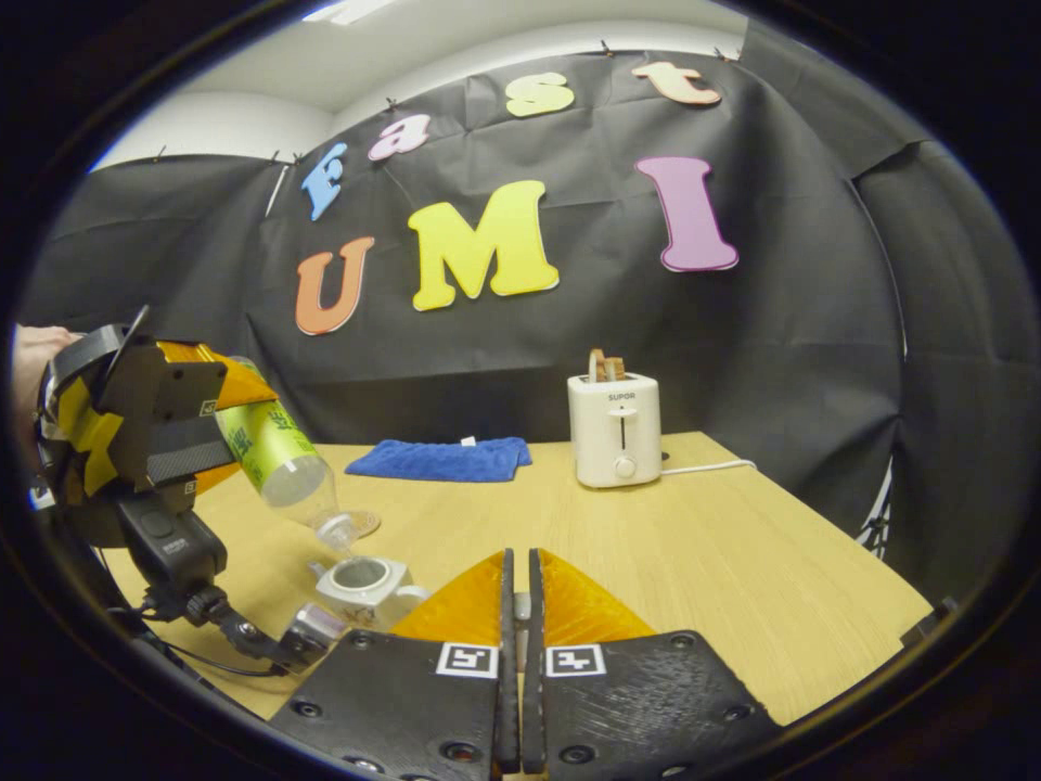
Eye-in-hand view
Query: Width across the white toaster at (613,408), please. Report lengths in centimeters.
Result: Around 12.7 cm
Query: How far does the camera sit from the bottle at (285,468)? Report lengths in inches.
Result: Around 7.6 in
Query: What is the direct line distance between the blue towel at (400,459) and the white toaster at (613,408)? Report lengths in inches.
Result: Around 17.6 in
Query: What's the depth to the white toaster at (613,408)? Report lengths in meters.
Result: Around 0.465 m
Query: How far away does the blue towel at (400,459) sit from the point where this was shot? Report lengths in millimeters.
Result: Around 698 mm
